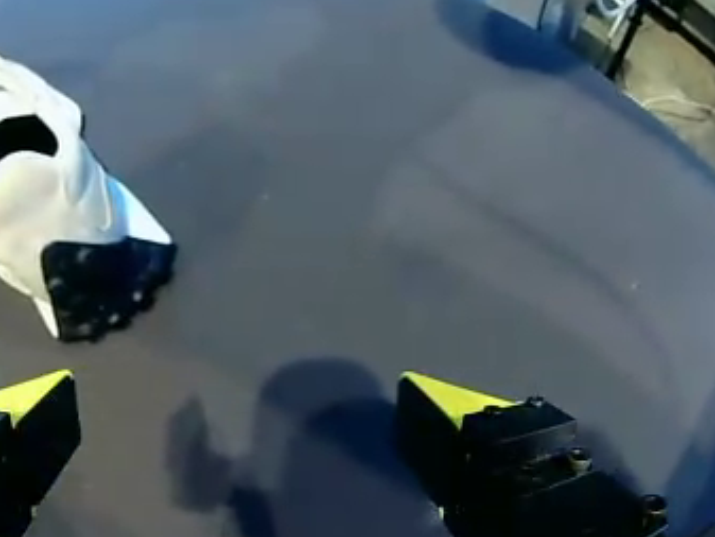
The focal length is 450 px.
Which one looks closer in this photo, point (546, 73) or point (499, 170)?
point (499, 170)

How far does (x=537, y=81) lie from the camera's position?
0.312 meters

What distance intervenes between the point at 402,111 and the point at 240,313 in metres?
0.172

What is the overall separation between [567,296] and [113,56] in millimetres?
397

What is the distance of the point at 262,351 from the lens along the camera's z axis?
0.233 meters

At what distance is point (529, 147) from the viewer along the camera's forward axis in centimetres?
28.8

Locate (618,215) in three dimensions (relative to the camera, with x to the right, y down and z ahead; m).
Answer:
(0.183, -0.028, 0.272)

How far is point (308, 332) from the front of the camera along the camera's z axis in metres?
0.238

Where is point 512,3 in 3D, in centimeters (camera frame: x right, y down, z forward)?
(28.6, -41.5, 62.4)

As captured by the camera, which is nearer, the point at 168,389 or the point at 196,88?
the point at 168,389

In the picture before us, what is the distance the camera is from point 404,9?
33.9 cm

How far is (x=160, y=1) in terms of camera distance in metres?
0.345

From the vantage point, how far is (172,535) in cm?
19.2

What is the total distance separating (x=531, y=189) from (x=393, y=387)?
15.1cm

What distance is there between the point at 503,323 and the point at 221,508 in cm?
17.7

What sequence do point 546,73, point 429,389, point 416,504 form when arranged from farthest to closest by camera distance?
point 546,73
point 416,504
point 429,389

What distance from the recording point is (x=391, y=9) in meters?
0.338

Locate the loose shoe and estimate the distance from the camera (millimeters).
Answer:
(35, 189), 146 millimeters
